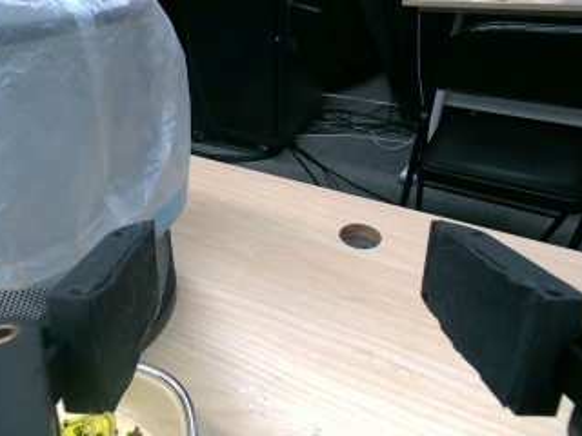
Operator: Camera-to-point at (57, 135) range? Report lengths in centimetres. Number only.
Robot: 18.4
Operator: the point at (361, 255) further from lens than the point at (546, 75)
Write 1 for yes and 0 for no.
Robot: 0
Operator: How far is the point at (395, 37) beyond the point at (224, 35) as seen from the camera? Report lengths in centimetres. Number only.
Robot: 35.4
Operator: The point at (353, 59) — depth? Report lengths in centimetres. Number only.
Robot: 223.4
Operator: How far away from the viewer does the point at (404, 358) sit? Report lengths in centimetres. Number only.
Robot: 35.2
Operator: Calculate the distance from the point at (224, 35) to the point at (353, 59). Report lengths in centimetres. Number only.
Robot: 86.7
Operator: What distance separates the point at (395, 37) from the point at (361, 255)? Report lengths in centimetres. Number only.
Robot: 185.2
